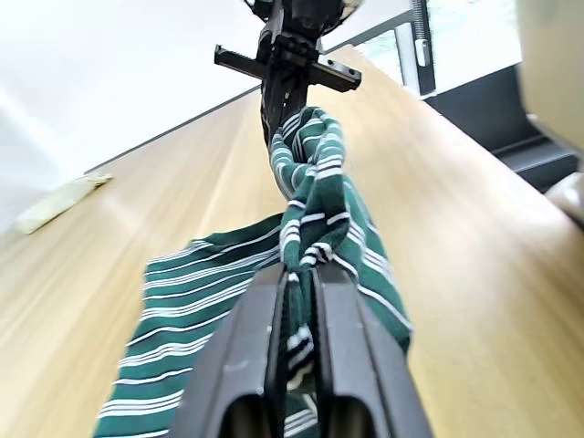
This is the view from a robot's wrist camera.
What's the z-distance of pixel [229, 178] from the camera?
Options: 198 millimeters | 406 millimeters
406 millimeters

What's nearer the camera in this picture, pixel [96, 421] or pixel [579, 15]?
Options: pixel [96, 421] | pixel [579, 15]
pixel [579, 15]

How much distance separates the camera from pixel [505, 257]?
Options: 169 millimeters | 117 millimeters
169 millimeters

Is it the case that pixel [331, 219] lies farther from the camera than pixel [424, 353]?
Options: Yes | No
No

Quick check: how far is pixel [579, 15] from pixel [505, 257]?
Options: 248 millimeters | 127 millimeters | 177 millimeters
127 millimeters

